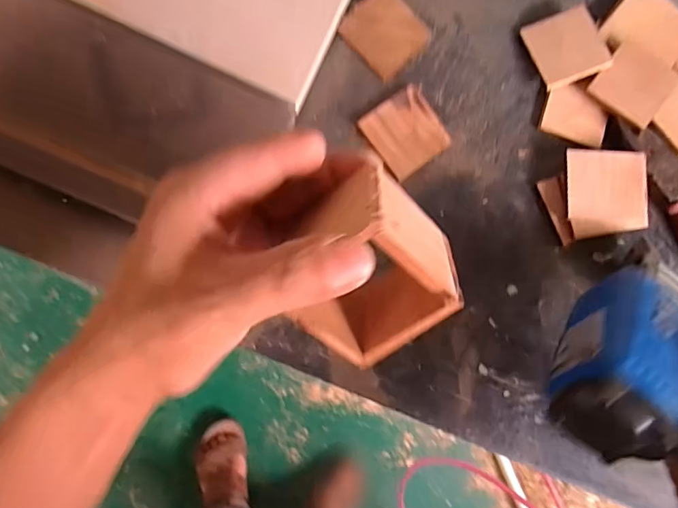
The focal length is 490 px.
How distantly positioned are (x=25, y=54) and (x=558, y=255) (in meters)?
0.382

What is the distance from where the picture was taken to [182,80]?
326mm

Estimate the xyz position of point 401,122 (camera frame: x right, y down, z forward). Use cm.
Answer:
(4.5, -9.4, 35.5)

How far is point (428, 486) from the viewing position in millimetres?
1127

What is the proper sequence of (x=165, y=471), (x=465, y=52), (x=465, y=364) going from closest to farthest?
(x=465, y=364)
(x=465, y=52)
(x=165, y=471)

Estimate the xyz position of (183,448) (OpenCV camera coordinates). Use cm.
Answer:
(-35.3, 44.4, 108.8)

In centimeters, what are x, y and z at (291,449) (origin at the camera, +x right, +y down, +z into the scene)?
(-10.9, 45.3, 110.1)

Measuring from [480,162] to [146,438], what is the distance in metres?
0.975

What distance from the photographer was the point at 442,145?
0.359 m

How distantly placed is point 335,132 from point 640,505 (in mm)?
353

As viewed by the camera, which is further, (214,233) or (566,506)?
(566,506)

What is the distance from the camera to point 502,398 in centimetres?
34.1

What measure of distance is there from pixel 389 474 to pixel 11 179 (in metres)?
1.018

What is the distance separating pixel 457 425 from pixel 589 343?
0.382ft

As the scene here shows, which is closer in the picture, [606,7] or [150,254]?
[150,254]

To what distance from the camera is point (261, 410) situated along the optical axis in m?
1.118

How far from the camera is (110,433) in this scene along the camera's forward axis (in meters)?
0.211

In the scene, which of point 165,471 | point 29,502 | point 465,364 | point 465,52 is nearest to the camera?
point 29,502

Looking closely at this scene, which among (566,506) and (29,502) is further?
(566,506)

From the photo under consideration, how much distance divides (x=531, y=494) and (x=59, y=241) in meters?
1.183

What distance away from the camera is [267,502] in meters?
1.073

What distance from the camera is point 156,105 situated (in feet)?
1.065

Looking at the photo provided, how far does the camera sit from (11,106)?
315 millimetres
